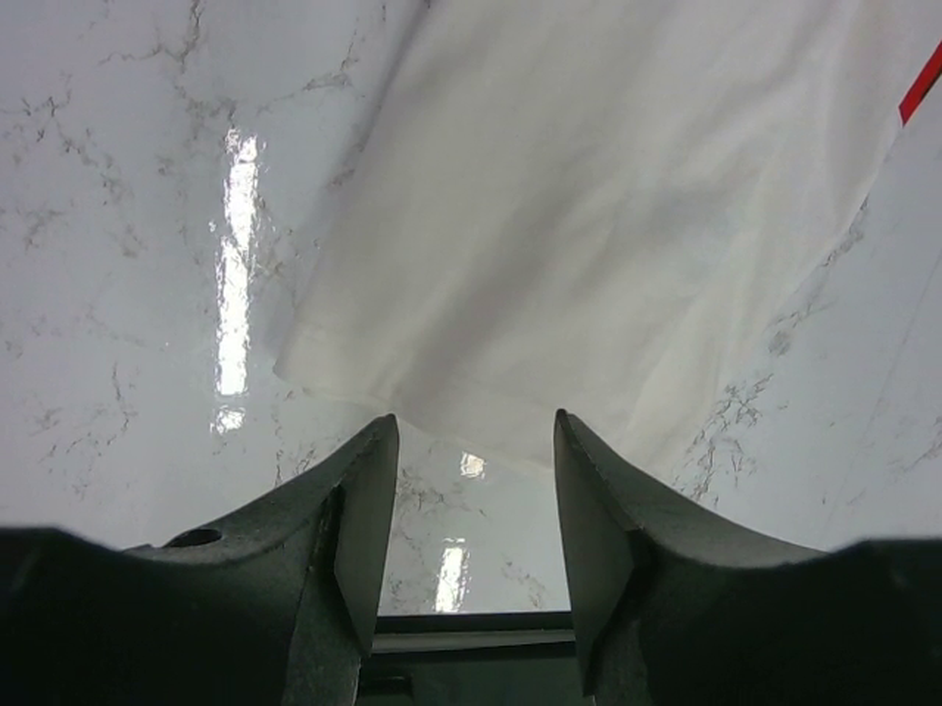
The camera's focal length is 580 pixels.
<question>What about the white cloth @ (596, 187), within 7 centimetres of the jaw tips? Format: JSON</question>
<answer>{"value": false}</answer>
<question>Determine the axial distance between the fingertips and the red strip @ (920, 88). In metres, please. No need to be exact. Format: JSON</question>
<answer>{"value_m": 0.18}</answer>
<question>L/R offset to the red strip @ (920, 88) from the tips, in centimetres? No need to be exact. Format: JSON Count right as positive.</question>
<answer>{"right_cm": 20}</answer>
